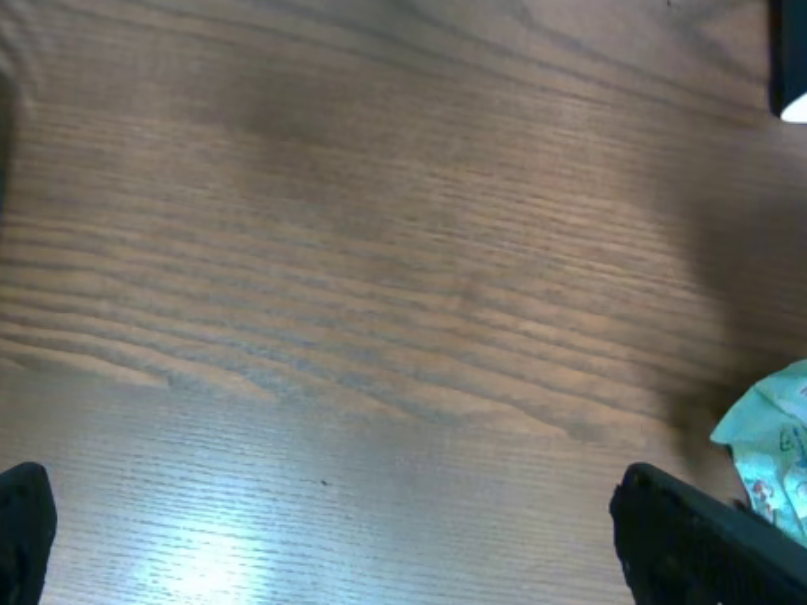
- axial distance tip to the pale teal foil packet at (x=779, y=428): 17 cm
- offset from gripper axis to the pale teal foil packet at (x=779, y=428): 23 cm right, 12 cm down
